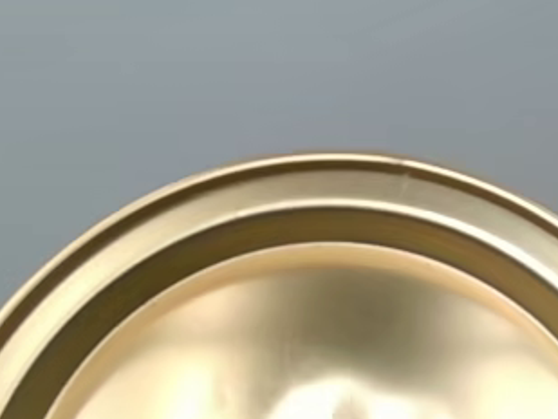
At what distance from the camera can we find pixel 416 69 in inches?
14.52

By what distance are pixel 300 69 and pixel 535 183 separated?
0.146 metres

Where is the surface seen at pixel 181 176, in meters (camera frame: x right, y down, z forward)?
(-0.056, -0.019, 0.431)

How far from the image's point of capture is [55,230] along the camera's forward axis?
1.559 ft

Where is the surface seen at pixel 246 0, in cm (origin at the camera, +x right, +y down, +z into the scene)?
(-1.5, -10.2, 36.5)

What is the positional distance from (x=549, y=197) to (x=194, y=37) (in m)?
0.215

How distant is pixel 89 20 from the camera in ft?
1.268

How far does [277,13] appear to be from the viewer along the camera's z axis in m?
0.366

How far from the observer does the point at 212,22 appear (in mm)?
374

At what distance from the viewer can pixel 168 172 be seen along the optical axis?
1.415ft

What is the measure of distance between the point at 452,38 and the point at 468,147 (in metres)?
0.062

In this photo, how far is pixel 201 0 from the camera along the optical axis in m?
0.369

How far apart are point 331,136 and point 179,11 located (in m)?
0.100

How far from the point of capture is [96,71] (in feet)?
1.319

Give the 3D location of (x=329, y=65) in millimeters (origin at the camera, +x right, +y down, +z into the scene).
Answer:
(27, -74, 376)

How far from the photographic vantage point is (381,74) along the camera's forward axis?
0.373 meters
